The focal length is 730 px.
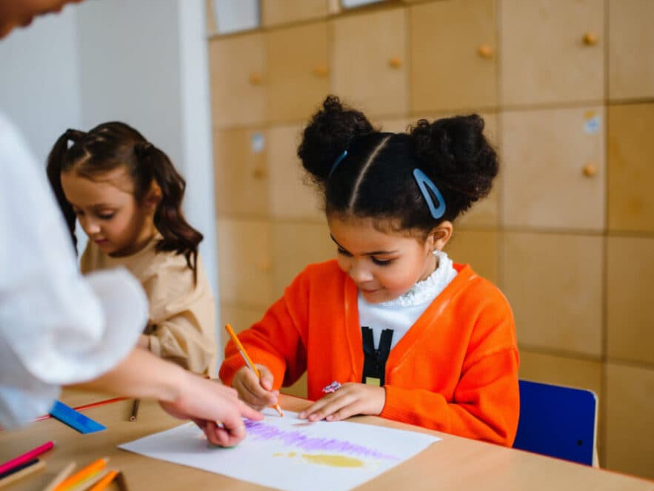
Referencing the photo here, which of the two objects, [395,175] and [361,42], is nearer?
[395,175]

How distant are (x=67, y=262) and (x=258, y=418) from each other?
1.46 feet

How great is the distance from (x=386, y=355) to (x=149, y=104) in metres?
2.41

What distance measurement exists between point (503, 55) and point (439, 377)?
1.41m

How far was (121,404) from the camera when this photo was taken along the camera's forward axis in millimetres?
1202

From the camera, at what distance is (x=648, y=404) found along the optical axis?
213 centimetres

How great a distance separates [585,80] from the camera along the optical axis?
217 cm

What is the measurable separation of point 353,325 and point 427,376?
17 cm

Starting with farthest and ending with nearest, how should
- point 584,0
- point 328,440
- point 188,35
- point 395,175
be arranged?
point 188,35 > point 584,0 > point 395,175 > point 328,440

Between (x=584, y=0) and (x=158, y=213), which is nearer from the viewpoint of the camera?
(x=158, y=213)

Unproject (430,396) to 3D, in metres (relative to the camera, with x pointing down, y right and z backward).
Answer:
(0.23, 0.16, -1.13)

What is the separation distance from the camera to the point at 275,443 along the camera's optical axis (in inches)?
37.8

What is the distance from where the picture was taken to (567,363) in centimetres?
228

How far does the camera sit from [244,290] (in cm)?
324

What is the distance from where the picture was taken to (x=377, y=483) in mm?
817

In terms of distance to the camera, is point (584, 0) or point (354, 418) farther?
point (584, 0)

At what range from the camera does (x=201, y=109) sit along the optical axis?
329 cm

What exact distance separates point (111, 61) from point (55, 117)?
0.37 meters

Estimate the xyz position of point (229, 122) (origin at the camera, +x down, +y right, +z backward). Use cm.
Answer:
(-54, -43, -323)

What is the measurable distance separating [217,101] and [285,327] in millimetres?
2032

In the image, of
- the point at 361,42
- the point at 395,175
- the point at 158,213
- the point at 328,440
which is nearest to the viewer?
the point at 328,440

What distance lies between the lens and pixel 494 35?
235 centimetres

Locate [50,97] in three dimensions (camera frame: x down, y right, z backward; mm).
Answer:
(-693, -1295, -3451)
